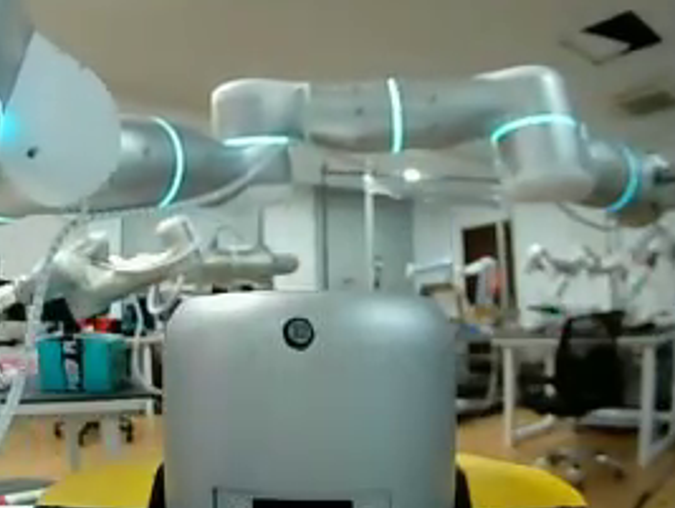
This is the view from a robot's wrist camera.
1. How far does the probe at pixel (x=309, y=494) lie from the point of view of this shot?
7 cm
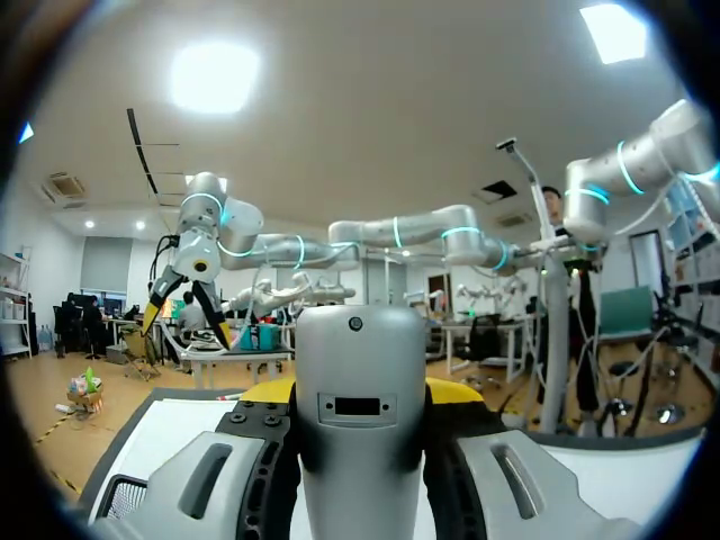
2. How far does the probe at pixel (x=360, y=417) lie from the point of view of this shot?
7 cm
